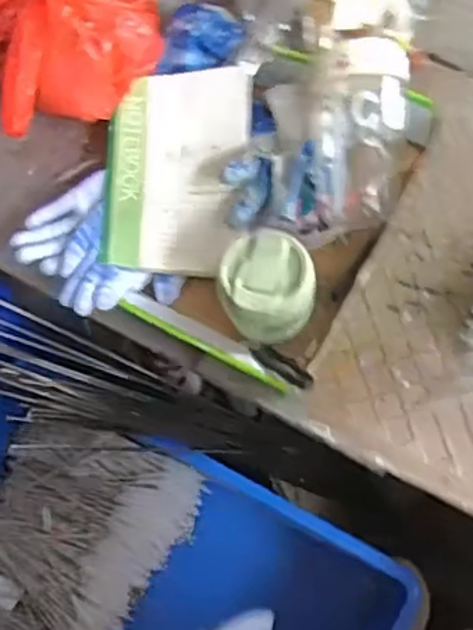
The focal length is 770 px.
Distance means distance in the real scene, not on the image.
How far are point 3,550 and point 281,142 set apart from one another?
0.65 metres

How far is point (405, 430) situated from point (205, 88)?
1.235 ft

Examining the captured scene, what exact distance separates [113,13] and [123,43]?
0.03m

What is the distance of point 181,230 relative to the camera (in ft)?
2.51

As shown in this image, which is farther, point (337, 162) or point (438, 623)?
point (438, 623)

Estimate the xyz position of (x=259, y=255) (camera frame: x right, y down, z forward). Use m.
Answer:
(0.018, -0.048, 0.655)

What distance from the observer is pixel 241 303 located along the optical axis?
63.9 cm

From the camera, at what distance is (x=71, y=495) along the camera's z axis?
1.02m

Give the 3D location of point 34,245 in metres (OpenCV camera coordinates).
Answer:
(-0.191, -0.064, 0.736)

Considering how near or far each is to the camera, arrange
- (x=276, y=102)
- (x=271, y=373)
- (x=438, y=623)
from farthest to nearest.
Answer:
1. (x=438, y=623)
2. (x=276, y=102)
3. (x=271, y=373)

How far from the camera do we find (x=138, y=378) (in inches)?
37.15

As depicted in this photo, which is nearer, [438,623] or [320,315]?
[320,315]

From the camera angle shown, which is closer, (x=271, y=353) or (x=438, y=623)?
(x=271, y=353)

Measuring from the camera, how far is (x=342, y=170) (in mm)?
747

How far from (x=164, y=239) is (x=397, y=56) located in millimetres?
259

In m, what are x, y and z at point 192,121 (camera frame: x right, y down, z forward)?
(-0.043, -0.183, 0.775)

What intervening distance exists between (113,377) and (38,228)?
0.784ft

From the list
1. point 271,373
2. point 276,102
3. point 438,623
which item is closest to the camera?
point 271,373

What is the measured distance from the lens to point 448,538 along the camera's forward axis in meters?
1.25

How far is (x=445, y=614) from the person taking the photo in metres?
1.25

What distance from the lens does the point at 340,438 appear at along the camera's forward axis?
72.9 centimetres

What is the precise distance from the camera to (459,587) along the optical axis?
1.25m

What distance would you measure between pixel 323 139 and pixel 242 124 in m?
0.08
